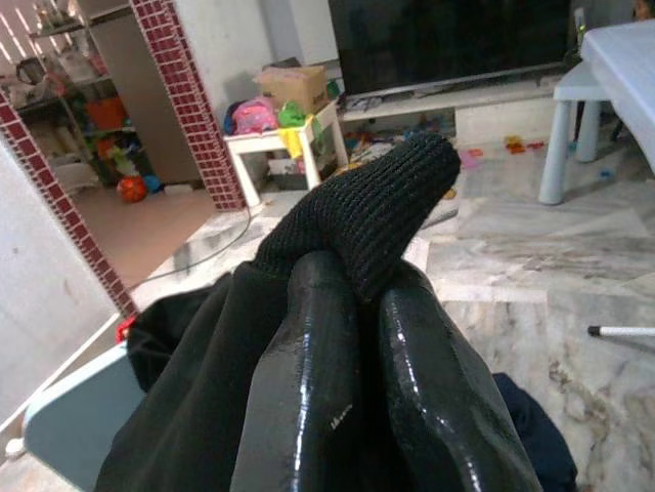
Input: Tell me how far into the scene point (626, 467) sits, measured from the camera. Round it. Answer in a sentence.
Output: Point (626, 467) appears at a camera distance of 81 cm.
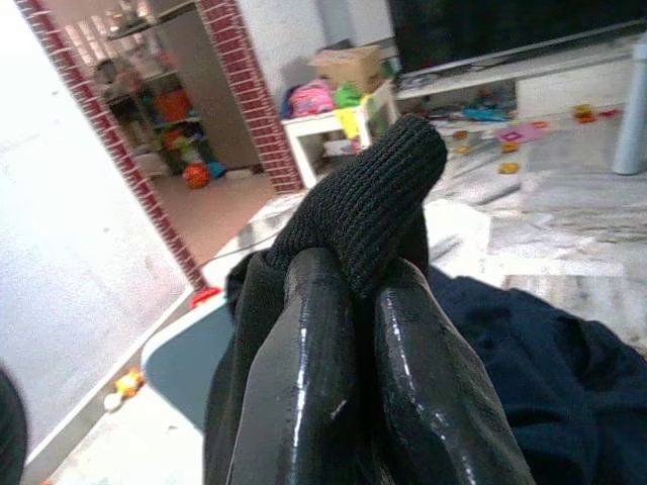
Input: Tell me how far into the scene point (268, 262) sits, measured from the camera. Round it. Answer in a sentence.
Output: Point (268, 262) appears at a camera distance of 11 cm.
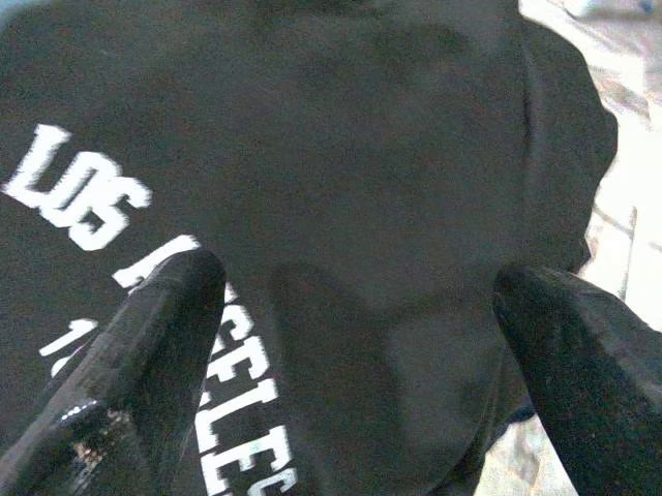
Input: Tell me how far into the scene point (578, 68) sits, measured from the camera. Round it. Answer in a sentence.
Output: Point (578, 68) appears at a camera distance of 22 cm.
